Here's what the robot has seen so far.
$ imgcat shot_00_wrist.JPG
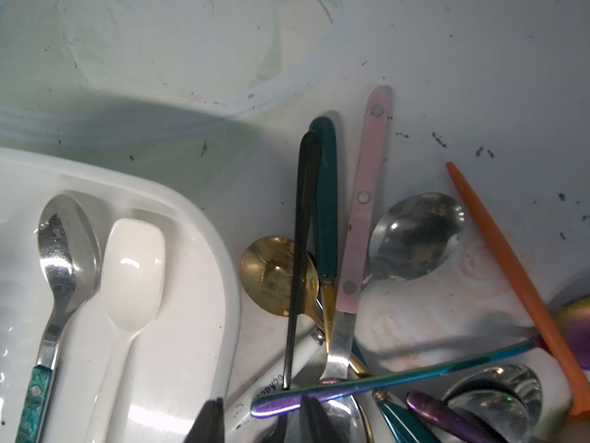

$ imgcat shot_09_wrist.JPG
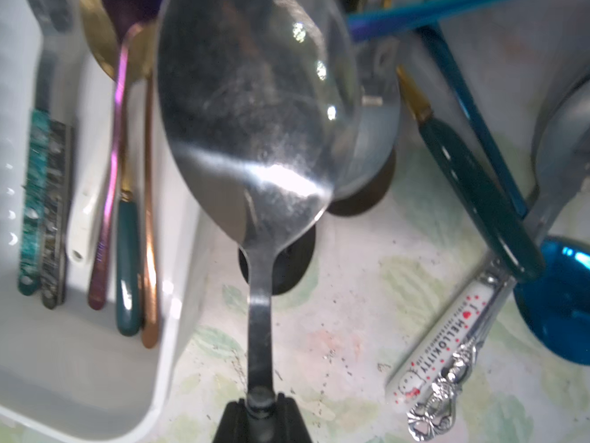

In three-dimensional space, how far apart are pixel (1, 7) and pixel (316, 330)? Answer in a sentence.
Measured point to point, pixel (1, 7) and pixel (316, 330) are 247 mm apart.

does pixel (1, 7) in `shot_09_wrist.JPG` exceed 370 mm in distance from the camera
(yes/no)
no

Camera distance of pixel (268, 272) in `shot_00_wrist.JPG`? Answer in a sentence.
The range from the camera to pixel (268, 272) in `shot_00_wrist.JPG` is 169 mm.

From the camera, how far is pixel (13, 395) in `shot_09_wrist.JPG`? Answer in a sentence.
Pixel (13, 395) in `shot_09_wrist.JPG` sits 135 mm from the camera.

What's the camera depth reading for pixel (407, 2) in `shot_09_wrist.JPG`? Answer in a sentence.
The estimated depth of pixel (407, 2) in `shot_09_wrist.JPG` from the camera is 141 mm.

